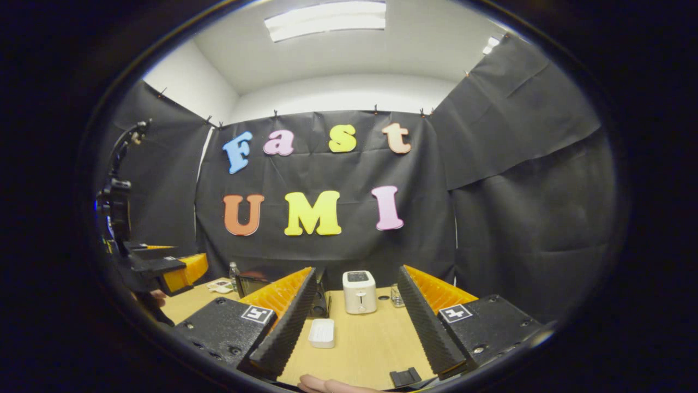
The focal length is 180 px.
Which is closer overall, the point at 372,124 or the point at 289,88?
the point at 372,124

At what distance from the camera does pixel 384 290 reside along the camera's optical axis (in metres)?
0.84

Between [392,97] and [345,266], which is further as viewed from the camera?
[392,97]

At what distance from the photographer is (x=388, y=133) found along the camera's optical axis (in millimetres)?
1186

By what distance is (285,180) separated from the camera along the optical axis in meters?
1.10

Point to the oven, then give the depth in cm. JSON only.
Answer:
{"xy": [250, 284], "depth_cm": 51.2}

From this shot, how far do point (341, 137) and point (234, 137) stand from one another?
84.1 centimetres

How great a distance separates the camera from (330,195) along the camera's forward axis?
109.5 centimetres

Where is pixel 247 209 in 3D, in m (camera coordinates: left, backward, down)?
(0.677, -1.007, 0.073)

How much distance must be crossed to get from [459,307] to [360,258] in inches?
38.93

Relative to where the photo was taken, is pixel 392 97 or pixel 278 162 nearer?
pixel 278 162

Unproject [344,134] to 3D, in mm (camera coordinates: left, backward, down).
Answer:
(44, -1192, -536)

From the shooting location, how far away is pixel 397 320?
1.594ft

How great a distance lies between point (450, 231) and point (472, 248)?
22.1 cm

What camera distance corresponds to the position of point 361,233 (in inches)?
40.56

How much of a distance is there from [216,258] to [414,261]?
4.255ft

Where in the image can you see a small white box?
(322,333)

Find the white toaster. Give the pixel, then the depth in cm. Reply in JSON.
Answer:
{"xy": [359, 297], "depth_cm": 56.6}

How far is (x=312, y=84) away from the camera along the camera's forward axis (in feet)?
4.91

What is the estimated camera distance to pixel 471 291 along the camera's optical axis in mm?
715
